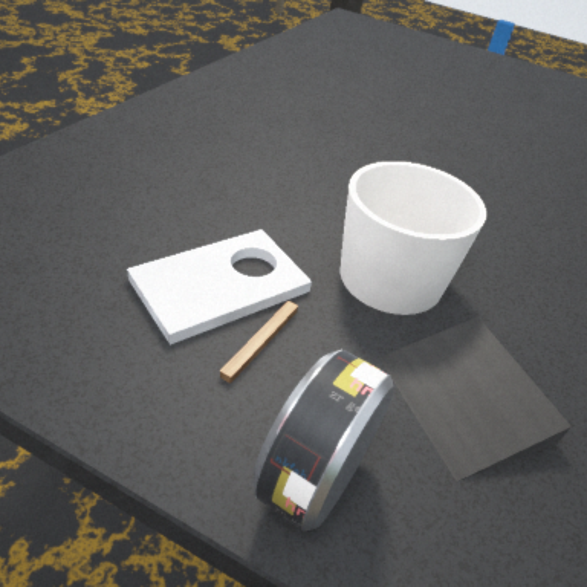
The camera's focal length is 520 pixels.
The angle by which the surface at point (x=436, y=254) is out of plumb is 5°.
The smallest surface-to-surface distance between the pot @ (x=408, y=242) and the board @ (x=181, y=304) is 3 cm.
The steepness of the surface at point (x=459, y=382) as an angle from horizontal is 14°.
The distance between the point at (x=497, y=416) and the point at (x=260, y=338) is 16 cm.
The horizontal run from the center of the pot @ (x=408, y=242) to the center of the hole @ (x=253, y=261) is 11 cm.
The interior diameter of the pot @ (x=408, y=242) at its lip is 9 cm.
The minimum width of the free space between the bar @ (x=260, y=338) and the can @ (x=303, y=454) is 6 cm.
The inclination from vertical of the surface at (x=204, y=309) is 90°.
